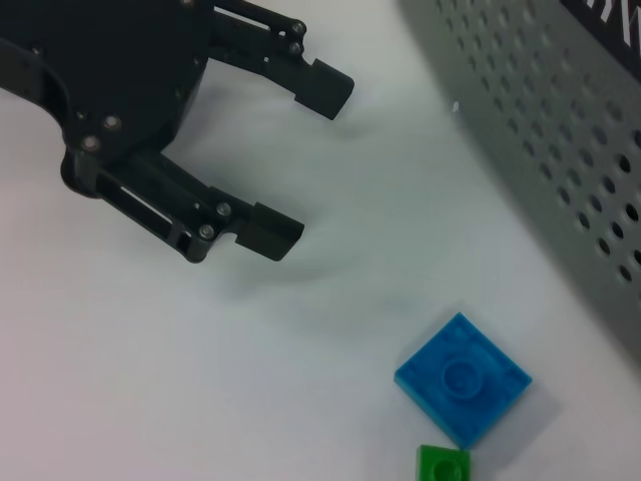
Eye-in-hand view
Prompt: If I'm looking through this camera, how far away is the spot at pixel (76, 271)? Answer in a sentence.
Response: The camera is 9.1 inches from the spot at pixel (76, 271).

Prompt: What's the depth to the spot at pixel (115, 378)? Tell me briefly.
Response: Somewhere near 8.3 inches.

Prompt: What depth would a depth sensor at the camera report for the spot at pixel (149, 209)? Answer in a sentence.
Response: It's roughly 7.3 inches from the lens.

Prompt: Find the distance between the spot at pixel (145, 354) and the spot at pixel (76, 271). Answer in a sentence.
Response: They're about 1.8 inches apart.

Prompt: Identify whichever of the spot at pixel (312, 360) and the spot at pixel (73, 92) lies farther from the camera. Answer in a sentence.
Response: The spot at pixel (312, 360) is deeper.

Prompt: Is the spot at pixel (375, 306) out past 6 inches from the camera? Yes or no?
Response: Yes.

Prompt: For this image, determine the depth of the spot at pixel (145, 354). Answer in a sentence.
Response: The camera is 8.5 inches from the spot at pixel (145, 354).

Prompt: Judging from the image, how far is the spot at pixel (312, 360) from the spot at pixel (73, 92)? Tell me briefly.
Response: Around 4.5 inches.

